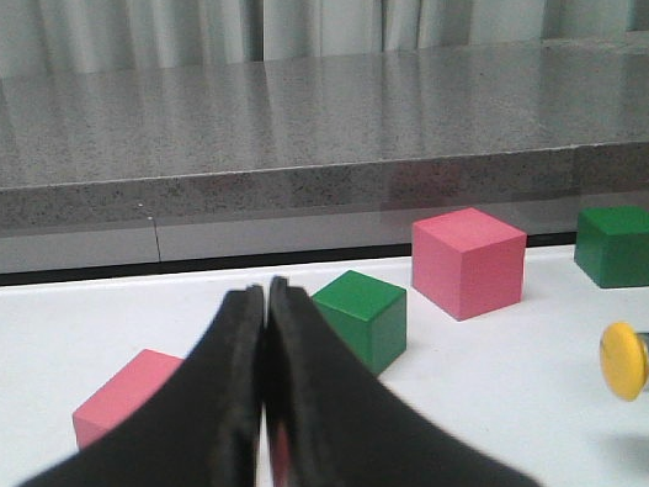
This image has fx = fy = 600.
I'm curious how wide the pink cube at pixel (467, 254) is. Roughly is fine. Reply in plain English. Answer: About 81 millimetres across.
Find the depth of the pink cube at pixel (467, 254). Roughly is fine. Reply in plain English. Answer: About 438 millimetres from the camera.
